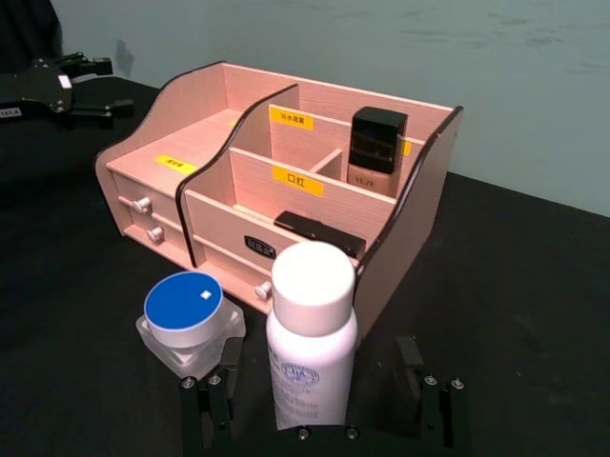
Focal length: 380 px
Check whether the camera can see a round blue lid.
yes
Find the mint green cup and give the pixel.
not in frame
Can you see the white bottle?
yes
